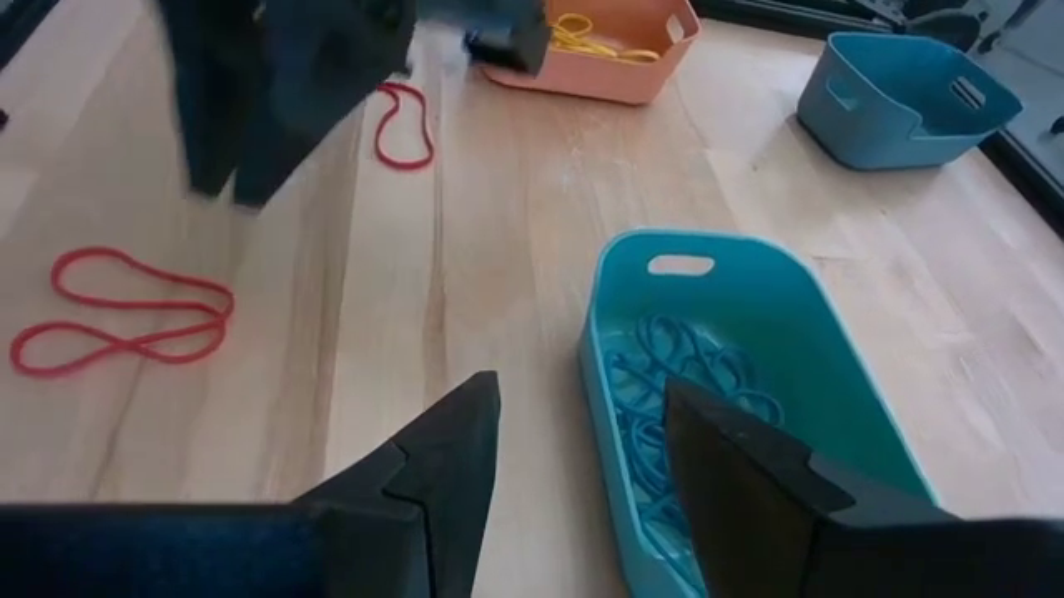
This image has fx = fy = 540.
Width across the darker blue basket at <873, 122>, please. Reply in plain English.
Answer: The real width of the darker blue basket at <873, 122> is roughly 166 mm.
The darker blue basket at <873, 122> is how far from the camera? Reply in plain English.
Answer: The depth of the darker blue basket at <873, 122> is 383 mm.
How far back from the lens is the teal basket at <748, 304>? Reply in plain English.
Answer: The distance between the lens and the teal basket at <748, 304> is 260 mm.
